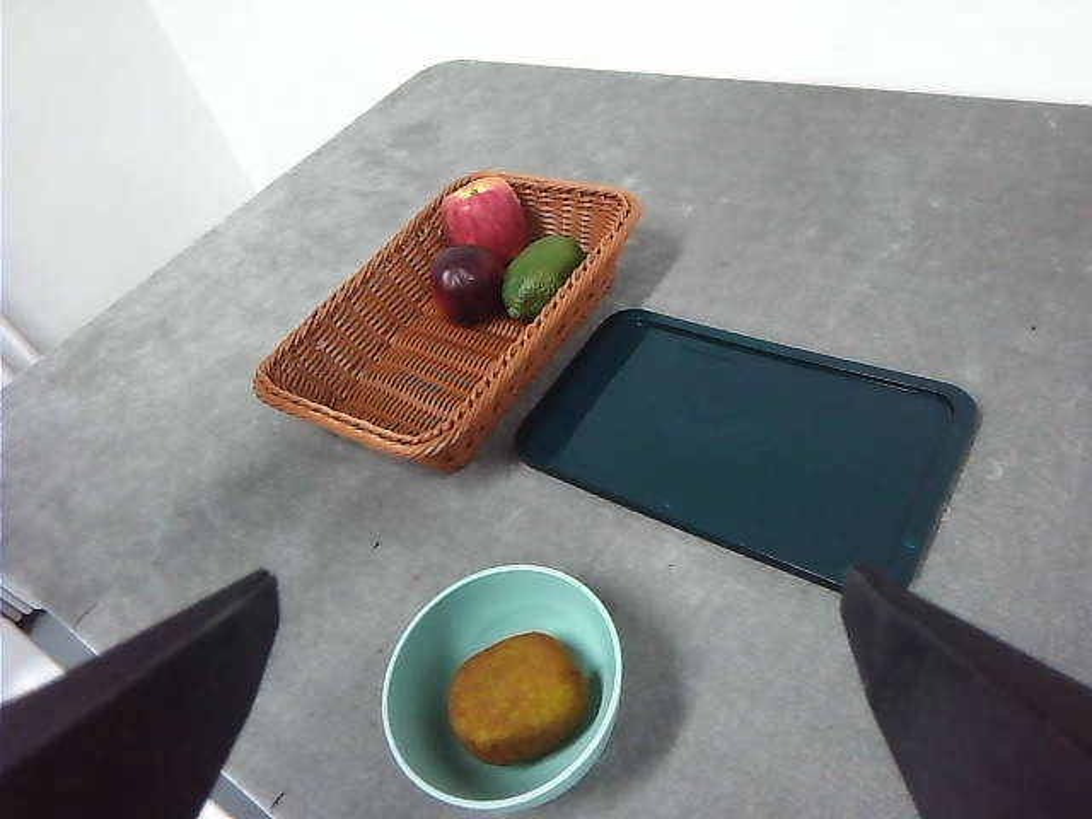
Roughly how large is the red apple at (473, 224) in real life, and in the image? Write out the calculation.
Real size ≈ 6.5 cm
Opposite edges: (445, 231), (522, 213)
Size in the image = √((522 − 445)² + (231 − 213)²) = 79 px
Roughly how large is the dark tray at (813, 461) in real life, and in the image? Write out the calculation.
Real size ≈ 26.9 cm
Opposite edges: (571, 362), (942, 506)
Size in the image = √((942 − 571)² + (506 − 362)²) = 398 px
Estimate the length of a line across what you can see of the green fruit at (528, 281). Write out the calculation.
Real size ≈ 7.2 cm
Opposite edges: (506, 308), (566, 238)
Size in the image = √((566 − 506)² + (308 − 238)²) = 92 px
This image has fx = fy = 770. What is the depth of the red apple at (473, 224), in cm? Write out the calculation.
Distance from the camera = focal length × real size / size in the image = 770 × 6.5 / 79 = 63.4 cm
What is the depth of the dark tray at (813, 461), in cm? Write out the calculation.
Distance from the camera = focal length × real size / size in the image = 770 × 26.9 / 398 = 52.0 cm
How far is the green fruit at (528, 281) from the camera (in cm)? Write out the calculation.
Distance from the camera = focal length × real size / size in the image = 770 × 7.2 / 92 = 60.3 cm
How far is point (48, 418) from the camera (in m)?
0.696
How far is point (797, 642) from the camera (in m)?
0.410
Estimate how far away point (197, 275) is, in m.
0.804
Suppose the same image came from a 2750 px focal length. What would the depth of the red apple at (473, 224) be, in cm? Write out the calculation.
Distance from the camera = focal length × real size / size in the image = 2750 × 6.5 / 79 = 226.3 cm
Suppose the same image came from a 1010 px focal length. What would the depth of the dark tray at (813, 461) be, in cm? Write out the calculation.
Distance from the camera = focal length × real size / size in the image = 1010 × 26.9 / 398 = 68.3 cm
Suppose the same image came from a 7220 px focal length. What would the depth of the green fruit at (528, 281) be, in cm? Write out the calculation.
Distance from the camera = focal length × real size / size in the image = 7220 × 7.2 / 92 = 565.0 cm
